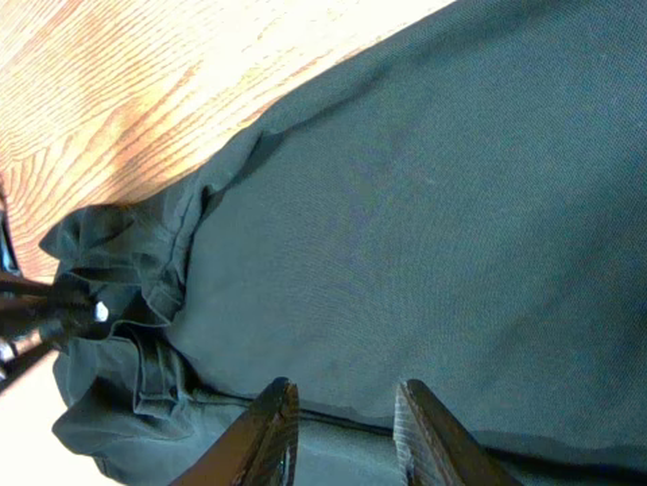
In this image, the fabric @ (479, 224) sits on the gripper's right.
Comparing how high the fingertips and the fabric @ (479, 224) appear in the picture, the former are lower.
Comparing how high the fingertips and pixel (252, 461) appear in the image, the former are higher.
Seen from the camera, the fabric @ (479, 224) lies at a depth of 19.6 cm.
